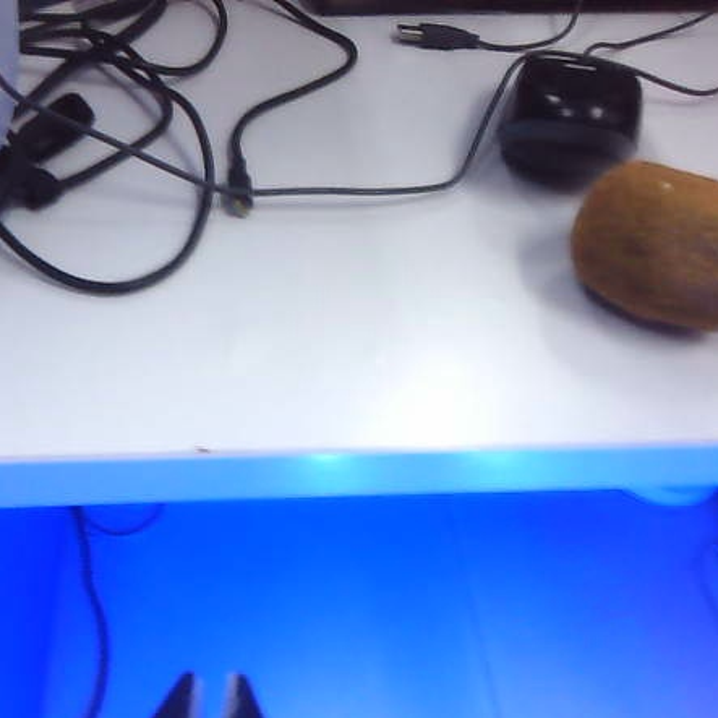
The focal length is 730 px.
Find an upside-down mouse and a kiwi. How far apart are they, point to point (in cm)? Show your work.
Upside-down mouse: pixel (571, 115), depth: about 28.5 cm
Kiwi: pixel (678, 245), depth: about 24.6 cm
Offset in the image plane: about 6.1 cm
Depth offset = 28.5 - 24.6 = 3.9 cm
Total distance = sqrt(offset in the image plane^2 + depth offset^2) = sqrt(6.1^2 + 3.9^2) = 7.2 cm
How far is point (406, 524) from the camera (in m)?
1.076
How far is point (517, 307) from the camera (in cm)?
27.1
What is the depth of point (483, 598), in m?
1.010
